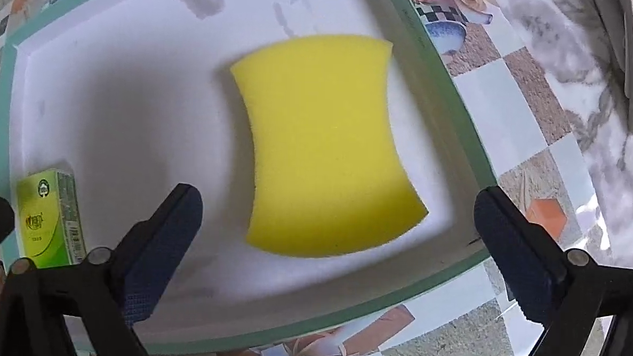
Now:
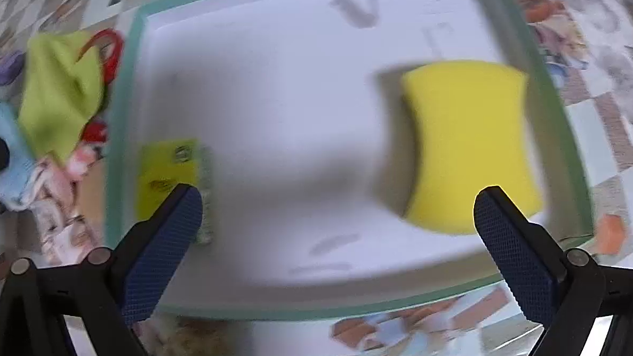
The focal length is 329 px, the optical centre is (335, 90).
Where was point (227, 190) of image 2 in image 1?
[94, 218]
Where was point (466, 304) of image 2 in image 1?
[358, 326]
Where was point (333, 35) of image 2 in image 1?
[176, 31]
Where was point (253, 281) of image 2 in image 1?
hidden
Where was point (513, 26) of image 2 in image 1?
out of view
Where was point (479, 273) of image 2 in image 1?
[368, 293]
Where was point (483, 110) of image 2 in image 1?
[327, 98]
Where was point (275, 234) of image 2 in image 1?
hidden
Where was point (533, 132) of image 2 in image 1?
[418, 112]
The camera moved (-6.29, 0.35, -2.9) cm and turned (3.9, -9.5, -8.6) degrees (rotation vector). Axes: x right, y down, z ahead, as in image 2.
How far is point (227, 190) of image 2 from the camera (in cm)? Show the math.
Same point in image 1: (94, 218)
Lens distortion: too large to triangulate
Depth: about 19.6 cm
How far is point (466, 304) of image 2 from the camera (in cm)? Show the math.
Same point in image 1: (358, 326)
Lens distortion: too large to triangulate
Depth: about 15.2 cm
